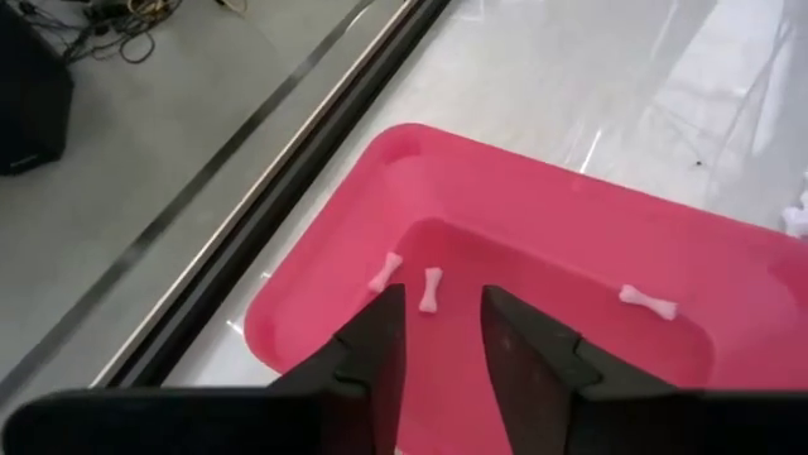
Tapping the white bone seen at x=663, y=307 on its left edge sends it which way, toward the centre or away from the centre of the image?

away from the centre

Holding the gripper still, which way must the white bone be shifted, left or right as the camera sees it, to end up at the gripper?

left

